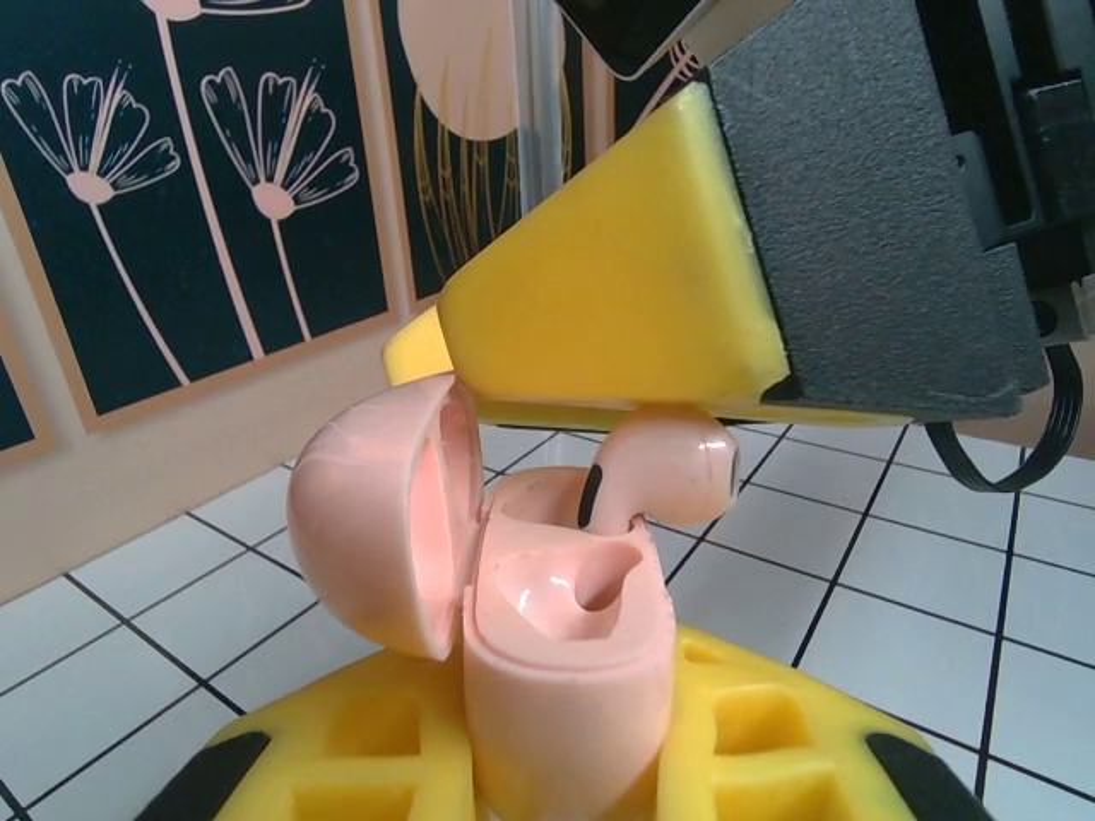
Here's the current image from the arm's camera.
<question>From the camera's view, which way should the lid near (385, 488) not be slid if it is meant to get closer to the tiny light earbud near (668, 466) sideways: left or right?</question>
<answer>Left.</answer>
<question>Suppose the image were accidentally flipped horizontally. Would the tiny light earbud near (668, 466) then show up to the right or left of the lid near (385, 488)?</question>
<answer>Left.</answer>
